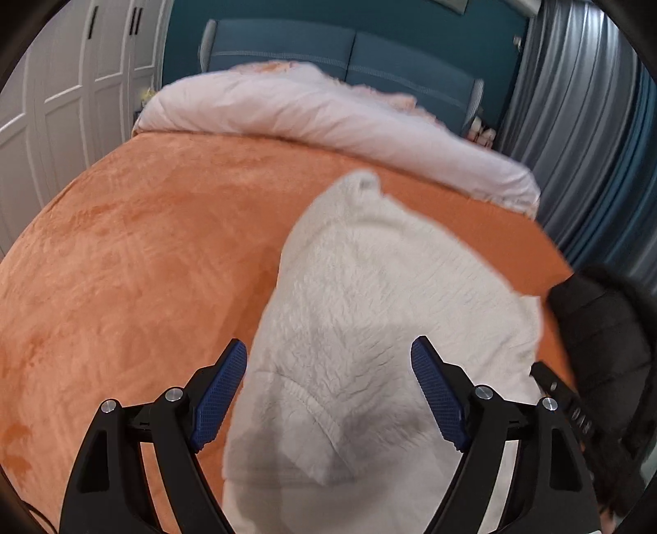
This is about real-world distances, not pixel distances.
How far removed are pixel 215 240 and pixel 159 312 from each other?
5.87 inches

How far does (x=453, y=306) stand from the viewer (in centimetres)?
17.6

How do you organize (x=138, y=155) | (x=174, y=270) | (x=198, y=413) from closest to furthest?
(x=198, y=413)
(x=174, y=270)
(x=138, y=155)

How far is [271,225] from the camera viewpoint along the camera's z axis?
0.420 metres

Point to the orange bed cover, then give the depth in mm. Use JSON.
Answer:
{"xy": [144, 247], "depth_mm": 319}

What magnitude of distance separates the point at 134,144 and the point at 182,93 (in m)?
0.250

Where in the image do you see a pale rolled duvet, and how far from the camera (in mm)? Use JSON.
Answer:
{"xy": [308, 111], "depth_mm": 672}

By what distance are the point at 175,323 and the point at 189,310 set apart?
0.080 ft

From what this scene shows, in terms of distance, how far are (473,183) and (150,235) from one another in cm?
98.0

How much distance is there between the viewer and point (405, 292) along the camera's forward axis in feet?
0.575

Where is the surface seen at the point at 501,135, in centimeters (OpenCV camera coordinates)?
(145.7, -119.4, 155.7)

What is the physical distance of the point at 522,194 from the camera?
34.80 inches

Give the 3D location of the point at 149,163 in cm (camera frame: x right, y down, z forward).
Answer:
(-48.9, -30.4, 50.8)

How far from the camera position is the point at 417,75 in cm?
122.9

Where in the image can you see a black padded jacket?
(596, 329)

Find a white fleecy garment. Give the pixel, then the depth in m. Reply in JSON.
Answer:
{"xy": [390, 279], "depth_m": 0.179}

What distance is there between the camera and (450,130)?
144.3cm

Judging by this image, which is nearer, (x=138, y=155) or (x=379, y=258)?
(x=379, y=258)

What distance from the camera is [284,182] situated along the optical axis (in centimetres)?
53.6

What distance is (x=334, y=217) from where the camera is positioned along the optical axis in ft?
0.706

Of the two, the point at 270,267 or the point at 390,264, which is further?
the point at 270,267
